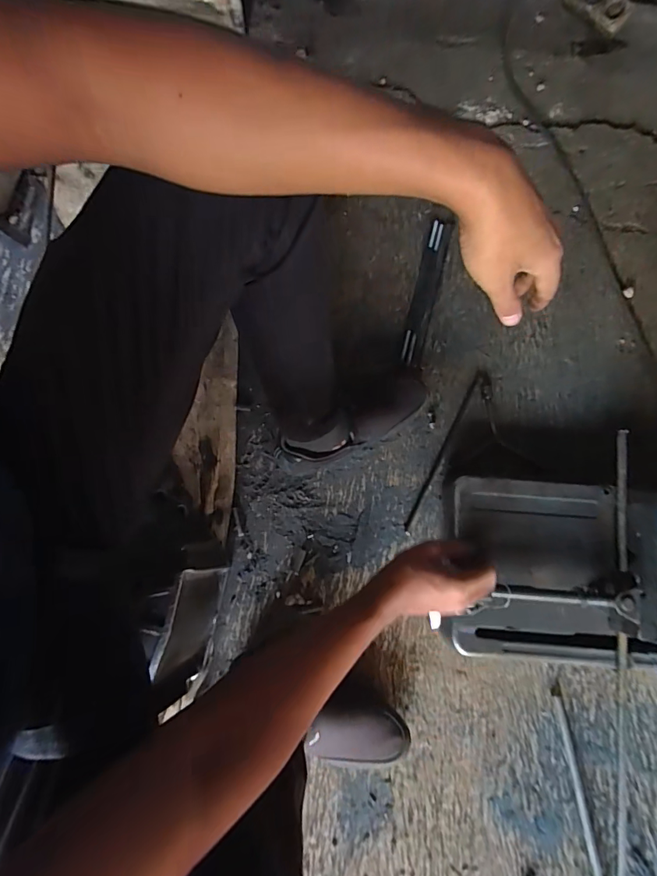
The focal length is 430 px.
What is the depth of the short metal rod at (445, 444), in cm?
71.9
